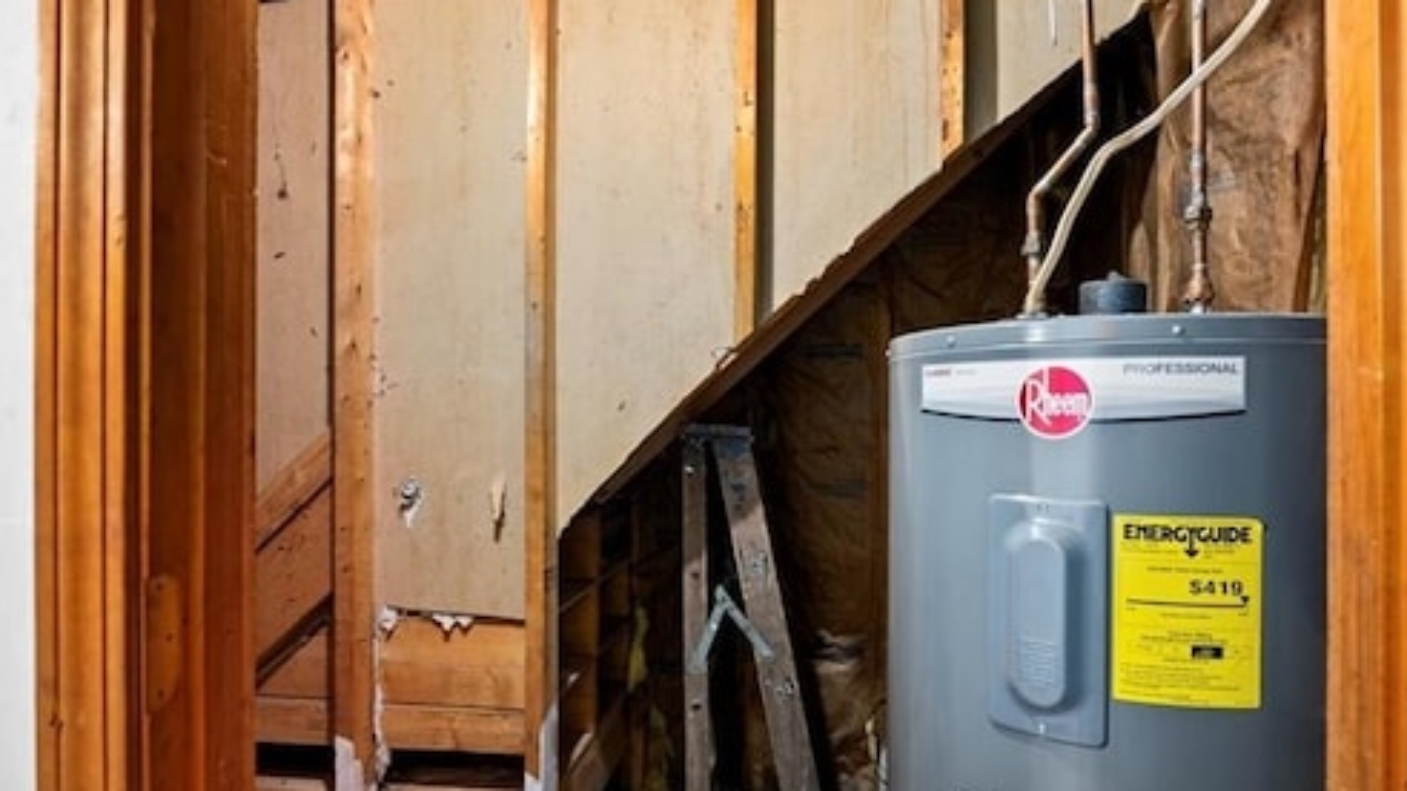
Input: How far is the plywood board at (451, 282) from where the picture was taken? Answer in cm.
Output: 183.4 centimetres
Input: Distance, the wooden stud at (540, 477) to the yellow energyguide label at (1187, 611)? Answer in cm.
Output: 113.3 centimetres
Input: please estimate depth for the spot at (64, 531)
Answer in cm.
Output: 73.8 centimetres
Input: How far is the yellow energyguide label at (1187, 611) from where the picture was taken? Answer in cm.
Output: 94.4 centimetres
